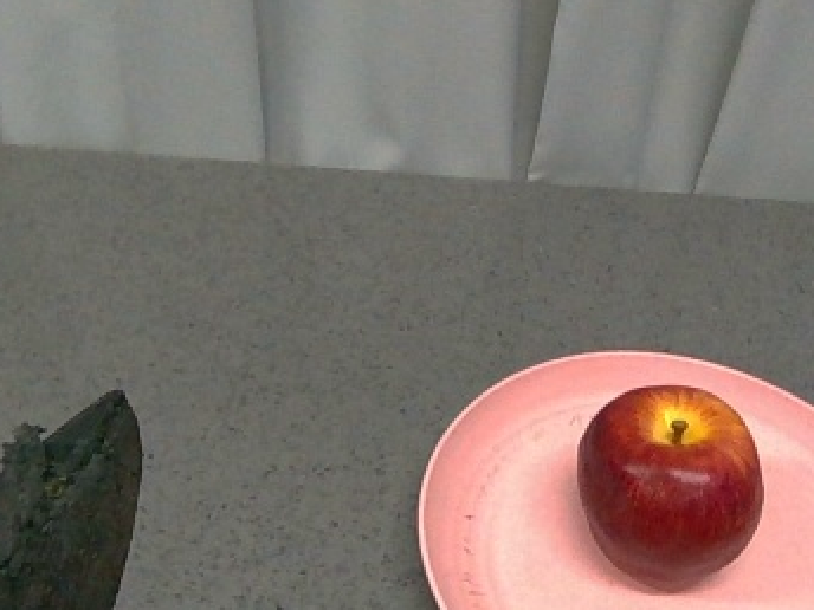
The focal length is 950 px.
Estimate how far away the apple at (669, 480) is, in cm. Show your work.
Real size ≈ 8.0 cm
Edge pixels: (625, 392), (714, 570)
Size in pixels = √((714 − 625)² + (570 − 392)²) = 199 px
Distance = focal length × real size / size in pixels = 950 × 8.0 / 199 = 38.2 cm
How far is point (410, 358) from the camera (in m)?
0.542
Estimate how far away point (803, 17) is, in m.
0.630
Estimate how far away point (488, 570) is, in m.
0.412
